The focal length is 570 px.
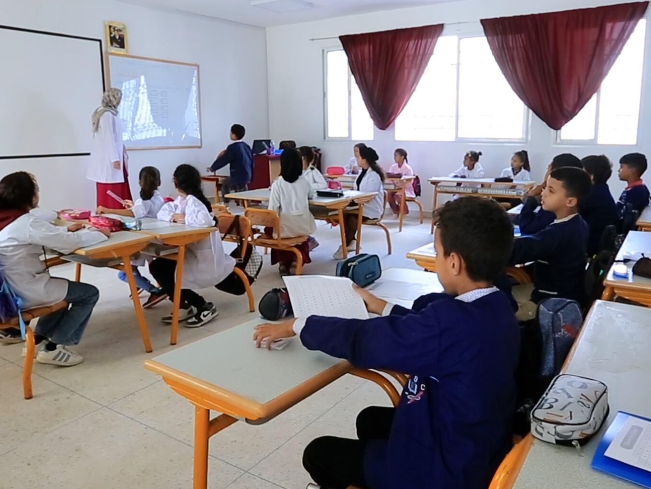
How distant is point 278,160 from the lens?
8890 millimetres

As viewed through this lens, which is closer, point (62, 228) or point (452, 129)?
point (62, 228)

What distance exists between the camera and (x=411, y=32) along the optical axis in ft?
26.8

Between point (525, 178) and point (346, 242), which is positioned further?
point (525, 178)

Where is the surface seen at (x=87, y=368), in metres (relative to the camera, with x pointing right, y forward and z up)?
(-1.32, 3.01, -0.69)

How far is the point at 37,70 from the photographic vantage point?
5.90 m

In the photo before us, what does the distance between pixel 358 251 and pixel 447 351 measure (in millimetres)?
4602

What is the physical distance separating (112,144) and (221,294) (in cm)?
261

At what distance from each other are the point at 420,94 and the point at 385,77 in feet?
1.87

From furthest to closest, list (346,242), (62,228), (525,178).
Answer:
(525,178) > (346,242) > (62,228)

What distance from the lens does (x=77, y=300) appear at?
2975mm

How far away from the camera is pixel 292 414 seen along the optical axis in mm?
2571

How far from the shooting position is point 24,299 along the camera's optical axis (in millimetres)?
2711

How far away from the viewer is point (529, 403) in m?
1.39

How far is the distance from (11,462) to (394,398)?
1548 mm

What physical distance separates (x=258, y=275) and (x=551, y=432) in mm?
4182

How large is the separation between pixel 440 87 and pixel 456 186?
6.25 feet

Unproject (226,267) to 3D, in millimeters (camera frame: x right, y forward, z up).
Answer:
(-665, 3744, -154)

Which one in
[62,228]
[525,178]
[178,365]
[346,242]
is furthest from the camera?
[525,178]

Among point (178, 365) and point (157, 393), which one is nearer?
point (178, 365)

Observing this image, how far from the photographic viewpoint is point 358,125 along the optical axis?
8.99 meters

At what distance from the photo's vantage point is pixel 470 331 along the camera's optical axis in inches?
47.2

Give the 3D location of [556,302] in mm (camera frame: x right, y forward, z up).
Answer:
(606, 1581, -152)
